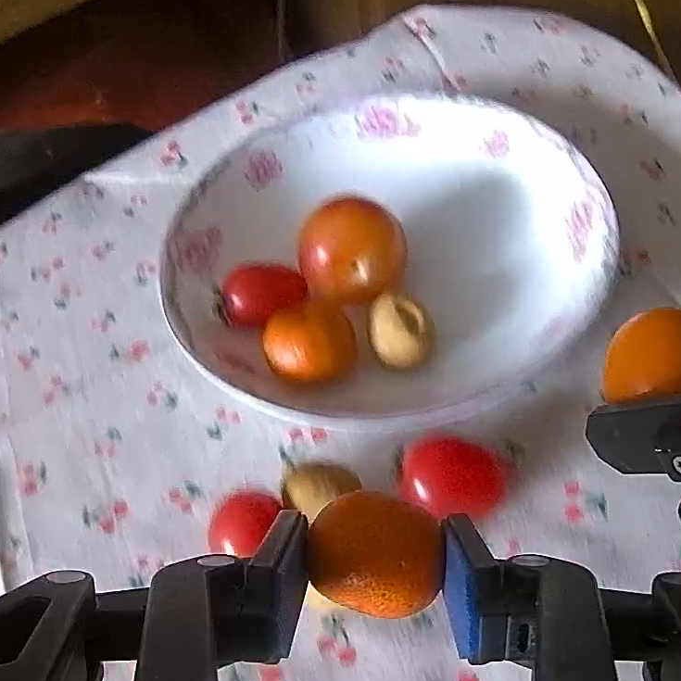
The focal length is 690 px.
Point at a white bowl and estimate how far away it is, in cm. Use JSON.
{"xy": [503, 210], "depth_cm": 29.1}
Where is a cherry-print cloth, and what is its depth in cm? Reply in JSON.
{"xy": [14, 419], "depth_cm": 26.6}
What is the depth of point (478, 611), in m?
0.10
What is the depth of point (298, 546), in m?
0.13
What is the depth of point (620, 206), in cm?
29.7
